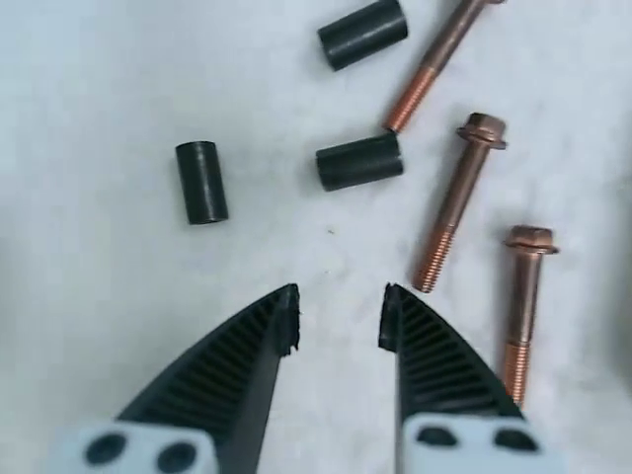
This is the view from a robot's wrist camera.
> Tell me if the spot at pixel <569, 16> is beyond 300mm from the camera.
no
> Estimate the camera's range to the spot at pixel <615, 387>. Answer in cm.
The spot at pixel <615, 387> sits about 17.6cm away.
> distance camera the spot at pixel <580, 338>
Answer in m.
Its depth is about 0.178m.
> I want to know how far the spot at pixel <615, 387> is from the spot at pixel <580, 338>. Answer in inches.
They're about 0.9in apart.
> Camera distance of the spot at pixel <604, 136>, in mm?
It's roughly 175mm from the lens.
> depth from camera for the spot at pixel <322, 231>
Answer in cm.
About 19.1cm.
